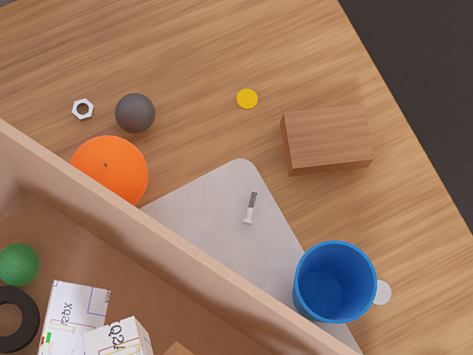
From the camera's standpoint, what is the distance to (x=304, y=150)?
88.6 cm

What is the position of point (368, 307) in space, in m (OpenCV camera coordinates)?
(0.114, 0.112, 0.790)

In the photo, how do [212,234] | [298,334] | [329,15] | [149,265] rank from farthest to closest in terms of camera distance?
[329,15] > [212,234] > [149,265] > [298,334]

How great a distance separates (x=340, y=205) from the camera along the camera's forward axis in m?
0.91

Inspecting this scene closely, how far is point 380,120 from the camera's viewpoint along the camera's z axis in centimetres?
93.4

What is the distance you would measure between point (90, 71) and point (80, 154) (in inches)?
4.75

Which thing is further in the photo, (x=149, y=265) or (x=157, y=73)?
(x=157, y=73)

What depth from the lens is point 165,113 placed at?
91.7cm

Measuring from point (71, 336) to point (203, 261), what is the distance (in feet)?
0.41

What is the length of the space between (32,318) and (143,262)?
112 mm

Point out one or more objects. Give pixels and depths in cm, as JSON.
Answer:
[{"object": "coin", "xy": [382, 293], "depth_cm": 88.6}]

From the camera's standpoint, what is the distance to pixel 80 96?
0.91 meters

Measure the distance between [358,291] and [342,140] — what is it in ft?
0.49

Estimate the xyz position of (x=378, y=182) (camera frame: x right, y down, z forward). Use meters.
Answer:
(0.142, 0.005, 0.917)

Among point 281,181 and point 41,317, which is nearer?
point 41,317

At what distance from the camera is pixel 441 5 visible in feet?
5.68

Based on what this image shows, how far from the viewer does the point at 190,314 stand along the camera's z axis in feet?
2.84

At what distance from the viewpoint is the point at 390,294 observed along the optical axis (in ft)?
2.91
